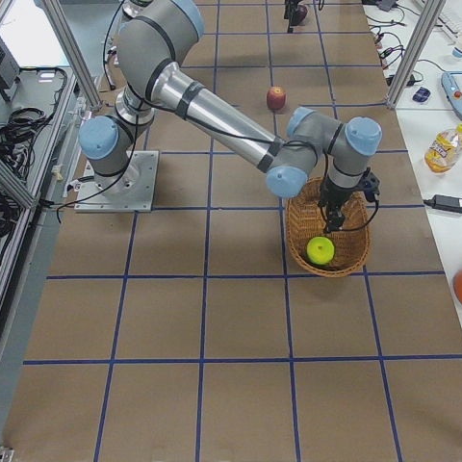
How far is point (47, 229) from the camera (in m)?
2.037
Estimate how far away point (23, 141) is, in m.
2.177
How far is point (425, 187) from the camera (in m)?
1.308
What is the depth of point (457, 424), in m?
0.867
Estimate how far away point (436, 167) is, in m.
1.333
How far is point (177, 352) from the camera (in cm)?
95.7
